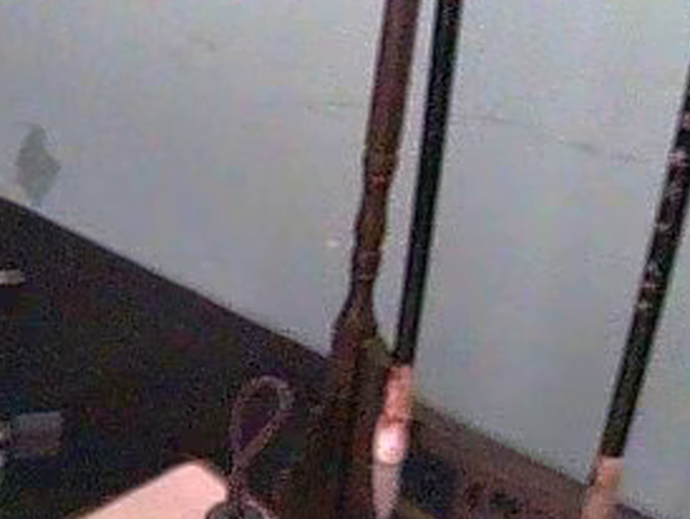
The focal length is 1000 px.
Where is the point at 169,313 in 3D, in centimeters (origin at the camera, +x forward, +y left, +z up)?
(69.6, 12.4, -3.8)

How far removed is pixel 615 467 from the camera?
13.20 inches

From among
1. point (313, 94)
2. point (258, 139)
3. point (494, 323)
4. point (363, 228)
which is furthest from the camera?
point (258, 139)

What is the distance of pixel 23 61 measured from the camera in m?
0.805

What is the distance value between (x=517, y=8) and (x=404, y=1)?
172 millimetres

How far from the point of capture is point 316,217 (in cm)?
63.9

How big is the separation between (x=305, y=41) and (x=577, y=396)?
0.835 feet

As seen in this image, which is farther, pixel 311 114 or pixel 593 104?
pixel 311 114

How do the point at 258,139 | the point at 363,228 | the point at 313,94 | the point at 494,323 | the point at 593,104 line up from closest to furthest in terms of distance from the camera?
1. the point at 363,228
2. the point at 593,104
3. the point at 494,323
4. the point at 313,94
5. the point at 258,139

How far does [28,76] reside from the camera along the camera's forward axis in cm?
80.5

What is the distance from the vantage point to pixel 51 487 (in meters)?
0.502

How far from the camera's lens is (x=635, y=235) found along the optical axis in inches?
19.83

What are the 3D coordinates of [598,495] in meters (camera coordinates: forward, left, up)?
(0.339, -0.080, -0.077)

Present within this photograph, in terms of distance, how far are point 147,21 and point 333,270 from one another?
0.224 meters

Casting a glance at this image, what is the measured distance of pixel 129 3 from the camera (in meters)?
0.696

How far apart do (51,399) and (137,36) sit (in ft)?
0.904

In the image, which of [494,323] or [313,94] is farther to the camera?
[313,94]

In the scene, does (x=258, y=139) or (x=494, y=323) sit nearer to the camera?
(x=494, y=323)

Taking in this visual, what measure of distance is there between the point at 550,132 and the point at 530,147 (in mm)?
14

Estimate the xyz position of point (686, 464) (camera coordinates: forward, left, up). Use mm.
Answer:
(519, -163, -101)

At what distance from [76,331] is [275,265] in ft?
0.470

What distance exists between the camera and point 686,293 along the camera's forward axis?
0.496 meters

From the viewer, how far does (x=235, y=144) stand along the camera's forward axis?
668 millimetres
